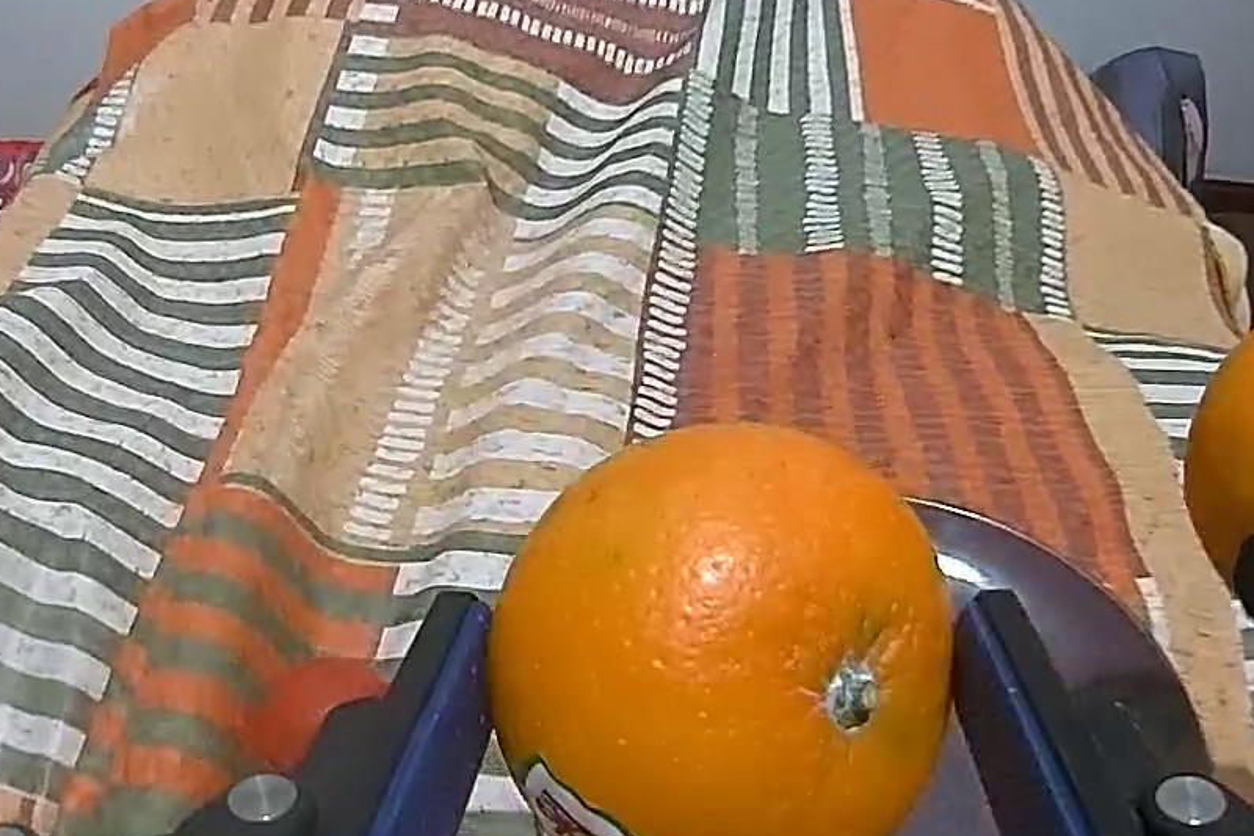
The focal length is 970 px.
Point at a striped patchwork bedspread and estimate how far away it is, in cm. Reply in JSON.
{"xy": [394, 226], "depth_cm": 39.9}
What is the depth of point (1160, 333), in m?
0.484
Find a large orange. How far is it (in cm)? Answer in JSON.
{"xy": [715, 657], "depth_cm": 9.5}
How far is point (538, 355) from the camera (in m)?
0.352
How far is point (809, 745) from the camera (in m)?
0.095
